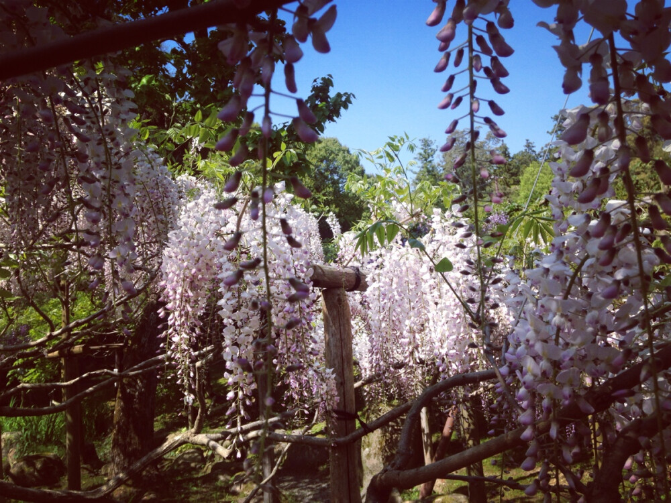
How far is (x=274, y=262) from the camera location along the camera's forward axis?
2.30 metres

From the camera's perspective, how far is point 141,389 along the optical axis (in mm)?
5215

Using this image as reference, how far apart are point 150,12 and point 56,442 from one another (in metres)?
6.27

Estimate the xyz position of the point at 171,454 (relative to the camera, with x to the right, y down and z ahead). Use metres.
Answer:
(-2.31, 2.86, 6.91)

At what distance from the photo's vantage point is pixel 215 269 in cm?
253

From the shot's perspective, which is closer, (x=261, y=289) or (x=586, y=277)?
(x=586, y=277)

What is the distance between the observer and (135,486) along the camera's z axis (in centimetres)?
553

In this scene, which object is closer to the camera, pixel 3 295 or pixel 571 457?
pixel 571 457

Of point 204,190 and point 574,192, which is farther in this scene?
point 204,190

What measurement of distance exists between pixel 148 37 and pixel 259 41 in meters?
0.12

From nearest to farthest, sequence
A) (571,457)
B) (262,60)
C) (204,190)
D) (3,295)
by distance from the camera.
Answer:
(262,60)
(571,457)
(3,295)
(204,190)

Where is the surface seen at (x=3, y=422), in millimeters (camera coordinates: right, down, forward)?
(-4512, 2331, 6656)

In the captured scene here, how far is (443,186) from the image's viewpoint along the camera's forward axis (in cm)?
343

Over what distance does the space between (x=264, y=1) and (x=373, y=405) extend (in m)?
5.41

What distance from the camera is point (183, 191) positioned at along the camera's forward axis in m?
3.44

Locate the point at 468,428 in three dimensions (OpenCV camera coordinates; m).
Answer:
(1.12, 1.49, 4.11)

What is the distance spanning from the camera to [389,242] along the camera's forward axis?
170 cm

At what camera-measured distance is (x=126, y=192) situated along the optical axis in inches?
48.0

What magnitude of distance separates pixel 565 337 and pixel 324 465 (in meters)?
6.13

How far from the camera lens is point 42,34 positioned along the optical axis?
880 millimetres

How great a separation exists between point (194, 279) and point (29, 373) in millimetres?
5107

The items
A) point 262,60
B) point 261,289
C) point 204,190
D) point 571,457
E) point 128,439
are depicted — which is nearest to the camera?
point 262,60

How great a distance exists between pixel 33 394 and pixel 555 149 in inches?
326
